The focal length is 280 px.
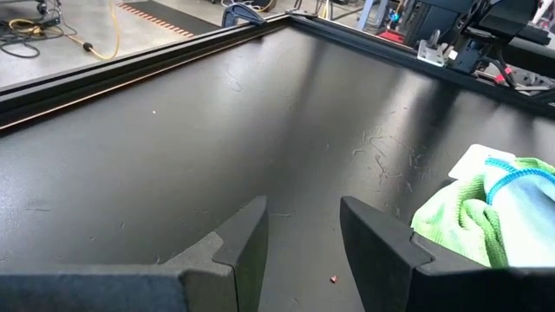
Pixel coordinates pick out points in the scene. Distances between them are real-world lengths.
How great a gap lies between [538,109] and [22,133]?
724 mm

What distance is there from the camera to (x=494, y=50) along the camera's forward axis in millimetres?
506

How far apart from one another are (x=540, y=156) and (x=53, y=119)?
542mm

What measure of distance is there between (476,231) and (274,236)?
5.35 inches

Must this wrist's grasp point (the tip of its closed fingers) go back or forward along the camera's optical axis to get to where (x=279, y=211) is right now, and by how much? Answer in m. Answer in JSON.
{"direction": "forward", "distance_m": 0.094}

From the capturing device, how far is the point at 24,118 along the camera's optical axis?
0.223 meters

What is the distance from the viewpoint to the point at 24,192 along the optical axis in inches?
6.85

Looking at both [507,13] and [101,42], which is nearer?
[507,13]

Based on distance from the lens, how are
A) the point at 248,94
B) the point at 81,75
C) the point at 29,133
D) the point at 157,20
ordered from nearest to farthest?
1. the point at 29,133
2. the point at 81,75
3. the point at 248,94
4. the point at 157,20

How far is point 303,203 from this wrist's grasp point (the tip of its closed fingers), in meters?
0.106

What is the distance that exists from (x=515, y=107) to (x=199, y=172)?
1.825ft

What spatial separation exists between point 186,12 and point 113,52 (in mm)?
1397

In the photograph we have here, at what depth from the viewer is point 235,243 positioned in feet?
0.224

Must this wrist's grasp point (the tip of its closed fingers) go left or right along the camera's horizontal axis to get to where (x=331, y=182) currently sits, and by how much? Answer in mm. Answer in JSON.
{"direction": "right", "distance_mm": 34}

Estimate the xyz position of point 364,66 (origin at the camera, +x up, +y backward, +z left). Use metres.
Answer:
(0.164, -0.495, -0.149)

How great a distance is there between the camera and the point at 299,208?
0.687ft

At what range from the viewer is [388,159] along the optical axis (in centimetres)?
28.3

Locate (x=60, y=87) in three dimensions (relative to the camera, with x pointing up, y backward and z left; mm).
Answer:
(62, -241, 191)

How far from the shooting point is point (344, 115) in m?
0.336

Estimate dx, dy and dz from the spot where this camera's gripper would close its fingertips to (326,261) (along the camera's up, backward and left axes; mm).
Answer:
(-46, -70, -20)

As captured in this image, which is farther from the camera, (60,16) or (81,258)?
(60,16)

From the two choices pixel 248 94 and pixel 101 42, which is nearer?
pixel 248 94

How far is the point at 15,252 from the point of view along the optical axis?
14.7 centimetres

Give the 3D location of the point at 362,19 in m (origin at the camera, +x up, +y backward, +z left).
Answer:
(1.742, -3.483, -1.034)

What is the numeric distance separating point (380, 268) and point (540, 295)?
0.040 m

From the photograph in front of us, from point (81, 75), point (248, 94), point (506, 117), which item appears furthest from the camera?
point (506, 117)

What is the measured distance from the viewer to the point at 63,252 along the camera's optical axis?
15.1 cm
